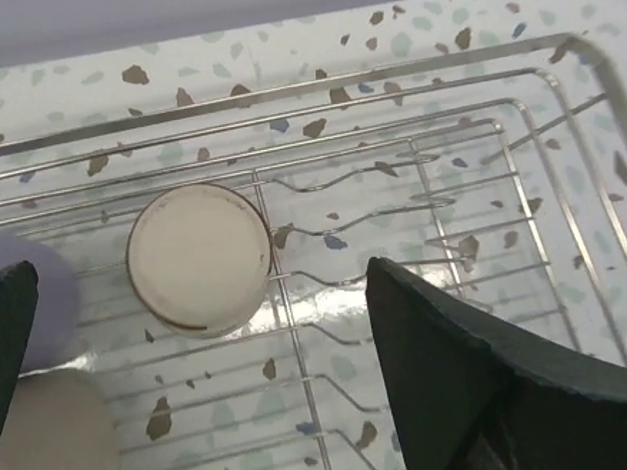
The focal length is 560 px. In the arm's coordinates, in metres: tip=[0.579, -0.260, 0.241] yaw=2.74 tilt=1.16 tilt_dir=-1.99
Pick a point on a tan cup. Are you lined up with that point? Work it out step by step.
Tan cup: at (197, 259)
Going straight down, the gripper lands at: (202, 306)
Offset right in the image ≈ -0.002 m
Offset up in the image ≈ 0.021 m
Image right, in the arm's axes = (cos(yaw), sin(yaw)) = (cos(2.74), sin(2.74)) = (-0.920, 0.391)
Image up, in the arm's axes = (-sin(yaw), cos(yaw)) = (-0.391, -0.920)
Move = offset right · image right + offset up · image up = -0.002 · (-0.920, 0.391) + 0.021 · (-0.391, -0.920) = (-0.006, -0.020) m
Target = tip + move = (0.579, -0.260) + (-0.006, -0.020) = (0.573, -0.280) m
Length of the move = √((-0.006)² + (-0.020)²) = 0.021 m
Lined up (within 0.02 m)? 0.021 ≥ 0.02, so no
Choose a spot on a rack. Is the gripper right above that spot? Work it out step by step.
Rack: at (562, 45)
Going straight down, the gripper lands at: (202, 306)
Offset right in the image ≈ 0.195 m
Offset up in the image ≈ 0.140 m
Image right, in the arm's axes = (cos(yaw), sin(yaw)) = (cos(2.74), sin(2.74)) = (-0.920, 0.391)
Image up, in the arm's axes = (-sin(yaw), cos(yaw)) = (-0.391, -0.920)
Move = offset right · image right + offset up · image up = 0.195 · (-0.920, 0.391) + 0.140 · (-0.391, -0.920) = (-0.234, -0.053) m
Target = tip + move = (0.579, -0.260) + (-0.234, -0.053) = (0.345, -0.313) m
Length of the move = √((-0.234)² + (-0.053)²) = 0.240 m
Lined up (within 0.02 m)? 0.240 ≥ 0.02, so no
